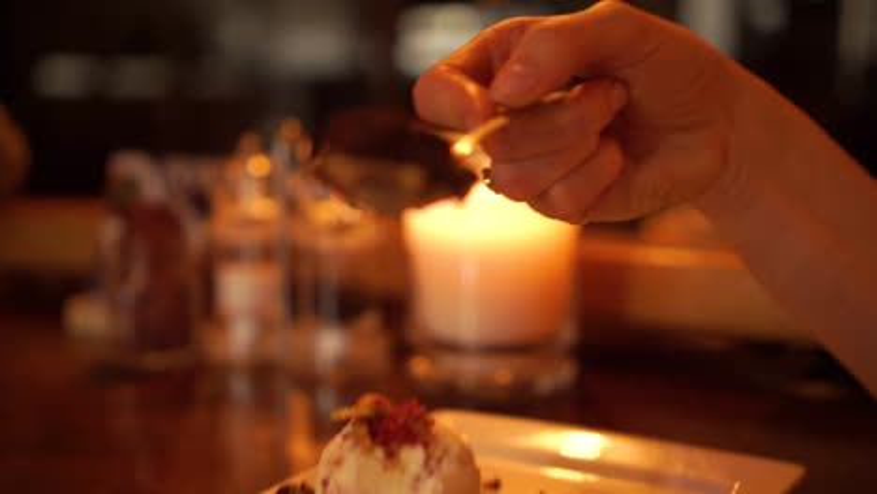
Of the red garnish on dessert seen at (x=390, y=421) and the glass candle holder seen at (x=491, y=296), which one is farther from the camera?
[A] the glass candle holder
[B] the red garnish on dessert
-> A
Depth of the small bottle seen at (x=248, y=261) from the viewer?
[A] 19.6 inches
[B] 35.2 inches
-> B
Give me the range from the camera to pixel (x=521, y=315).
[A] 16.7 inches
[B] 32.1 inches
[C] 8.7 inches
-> B
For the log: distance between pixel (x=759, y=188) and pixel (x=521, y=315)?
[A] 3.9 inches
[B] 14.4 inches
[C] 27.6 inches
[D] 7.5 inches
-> D
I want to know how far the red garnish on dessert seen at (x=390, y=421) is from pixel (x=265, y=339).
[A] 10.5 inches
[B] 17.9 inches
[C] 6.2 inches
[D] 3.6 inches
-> A
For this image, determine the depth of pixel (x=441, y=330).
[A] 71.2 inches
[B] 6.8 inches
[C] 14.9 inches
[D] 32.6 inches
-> D
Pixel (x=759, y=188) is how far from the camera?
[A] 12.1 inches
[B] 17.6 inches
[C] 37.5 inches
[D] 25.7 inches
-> D
